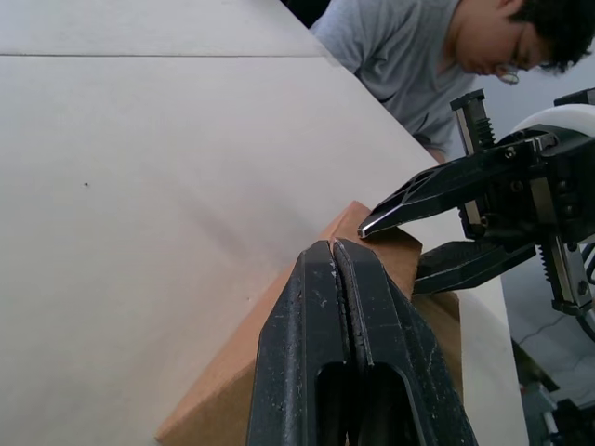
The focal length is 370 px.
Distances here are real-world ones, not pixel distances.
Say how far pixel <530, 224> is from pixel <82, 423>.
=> 0.185 m.
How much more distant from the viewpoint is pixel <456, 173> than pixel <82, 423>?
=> 0.038 m.
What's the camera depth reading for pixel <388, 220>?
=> 0.136 m.
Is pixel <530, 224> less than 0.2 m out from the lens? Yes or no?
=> Yes.
